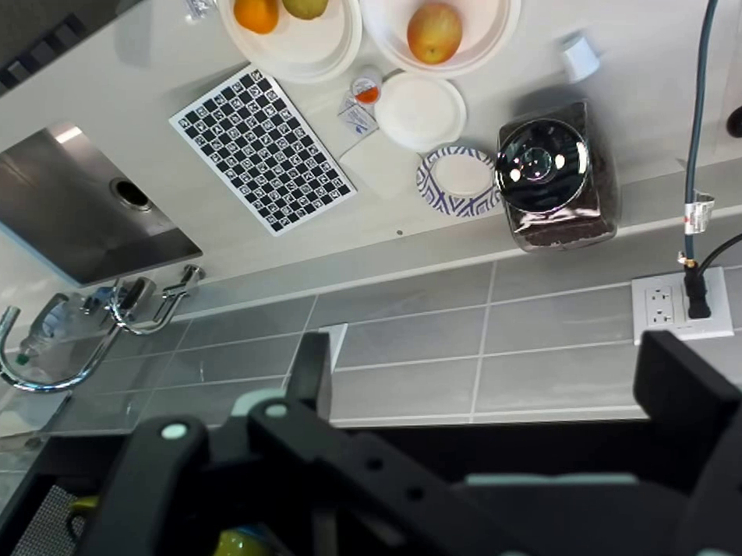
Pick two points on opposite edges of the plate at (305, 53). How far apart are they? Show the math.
Actual span: about 19.5 cm
Edge pixels: (233, 41), (361, 41)
Span in pixels = 361 - 233 = 128 px
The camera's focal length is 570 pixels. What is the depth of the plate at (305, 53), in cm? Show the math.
Distance = focal length * actual span / span in pixels = 570 * 19.5 / 128 = 86.8 cm
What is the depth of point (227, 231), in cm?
124.0
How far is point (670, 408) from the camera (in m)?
0.142
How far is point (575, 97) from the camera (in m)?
0.855
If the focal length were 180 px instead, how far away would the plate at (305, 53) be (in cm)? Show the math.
Distance = focal length * actual span / span in pixels = 180 * 19.5 / 128 = 27.4 cm
